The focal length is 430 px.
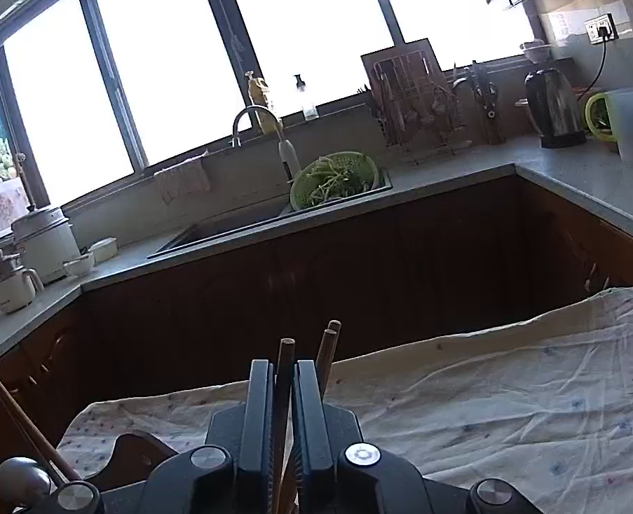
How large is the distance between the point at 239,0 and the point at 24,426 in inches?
75.74

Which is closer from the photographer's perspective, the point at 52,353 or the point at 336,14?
the point at 52,353

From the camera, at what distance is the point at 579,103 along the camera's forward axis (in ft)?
3.411

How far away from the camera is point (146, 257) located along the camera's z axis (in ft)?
4.447

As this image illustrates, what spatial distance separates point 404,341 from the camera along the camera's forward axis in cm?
126.5

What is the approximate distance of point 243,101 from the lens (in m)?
1.799

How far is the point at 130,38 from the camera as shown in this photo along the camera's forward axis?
1.758 m

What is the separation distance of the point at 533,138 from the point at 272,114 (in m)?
0.937

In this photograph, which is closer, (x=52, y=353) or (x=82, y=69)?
(x=52, y=353)

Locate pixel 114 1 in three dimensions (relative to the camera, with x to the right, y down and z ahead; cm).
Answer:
(-96.8, -127.9, 169.5)

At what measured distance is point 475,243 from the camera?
3.730ft

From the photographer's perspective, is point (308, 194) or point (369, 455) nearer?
point (369, 455)

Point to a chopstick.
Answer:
[284,376]

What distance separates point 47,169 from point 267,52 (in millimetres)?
1355

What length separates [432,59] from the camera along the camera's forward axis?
1.386 meters

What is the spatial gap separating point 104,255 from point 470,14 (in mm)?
1849

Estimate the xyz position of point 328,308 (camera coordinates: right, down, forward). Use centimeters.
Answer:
(3.6, 15.0, 125.5)

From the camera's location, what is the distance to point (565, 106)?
1.025 meters
